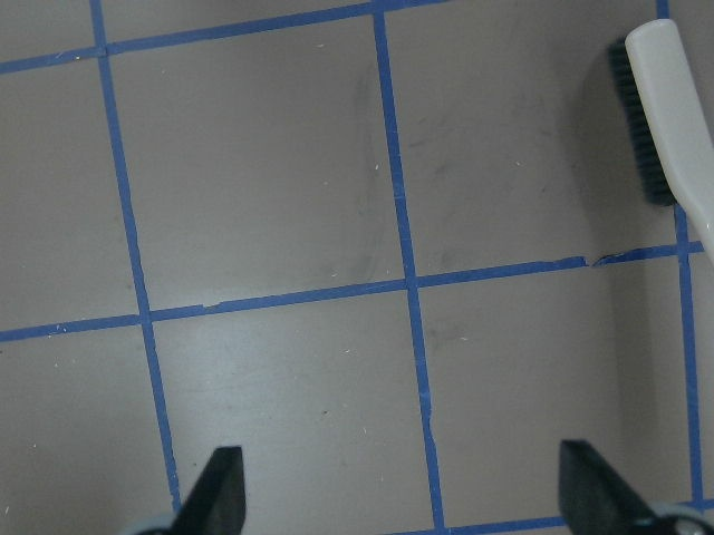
Prompt: Find the depth of the point at (116, 426). A rough figure will do.
Response: Its depth is about 19 in.

Prompt: For the log: distance between the point at (553, 210) and the point at (309, 408)? A rough figure will do.
Response: Best guess: 11 in.

Prompt: How far into the scene is the point at (124, 315), counting from the camera? A rough figure will do.
Response: Roughly 19 in from the viewpoint.

Prompt: Camera-to-point at (605, 154) range? A rough figure will do.
Response: Depth: 17 in.

Prompt: i need the depth for the point at (309, 408)
A rough figure will do.
Response: 19 in.

Prompt: distance from the point at (521, 223) to the point at (605, 154)? A rough figure will do.
Response: Somewhere around 4 in.

Prompt: Depth to the point at (553, 210), please. A rough figure will do.
Response: 18 in from the camera.

Prompt: Say the depth of the point at (469, 215). A rough figure will do.
Response: 18 in.

